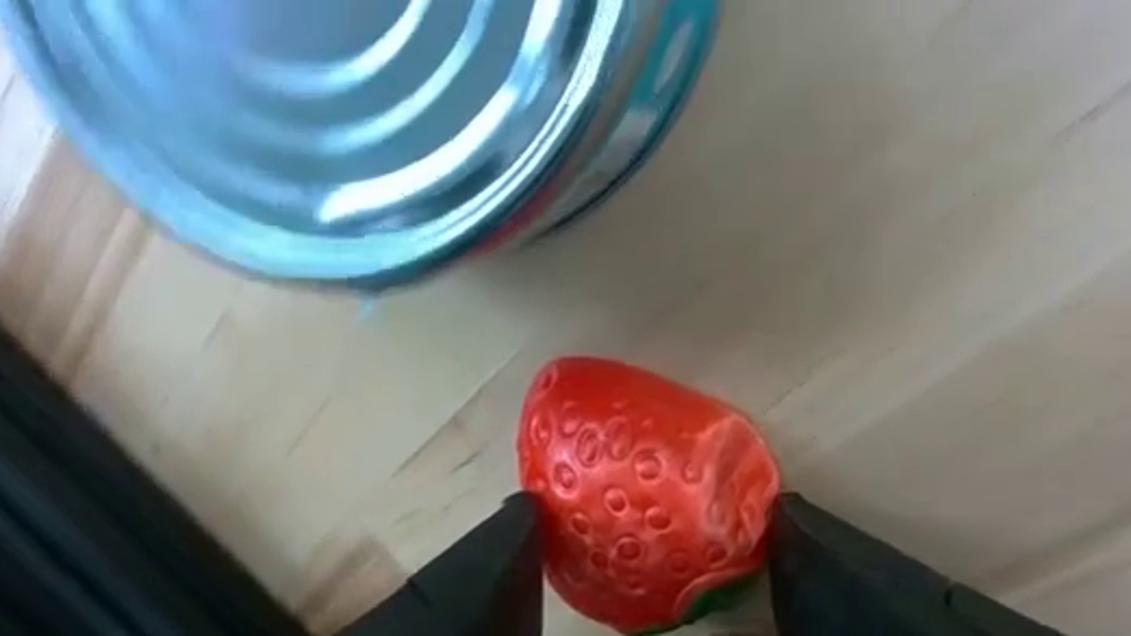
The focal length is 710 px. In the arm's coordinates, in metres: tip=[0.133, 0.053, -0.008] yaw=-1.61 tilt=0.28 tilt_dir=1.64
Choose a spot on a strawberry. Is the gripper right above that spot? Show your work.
Strawberry: pixel (645, 522)
Going straight down, the gripper lands at: (661, 520)
Error right in the image ≈ 0.000 m
Error up in the image ≈ 0.007 m
Image right, in the arm's axes = (cos(yaw), sin(yaw)) = (cos(-1.61), sin(-1.61)) = (-0.039, -0.999)
Image up, in the arm's axes = (-sin(yaw), cos(yaw)) = (0.999, -0.039)
Move = error right · image right + error up · image up = 0.000 · (-0.039, -0.999) + 0.007 · (0.999, -0.039) = (0.007, 0.000) m
Goal = tip + move = (0.133, 0.053) + (0.007, 0.000) = (0.140, 0.053) m
Length of the move = √(0.007² + 0.000²) = 0.007 m
Lined up (within 0.02 m)? 0.007 < 0.02, so yes
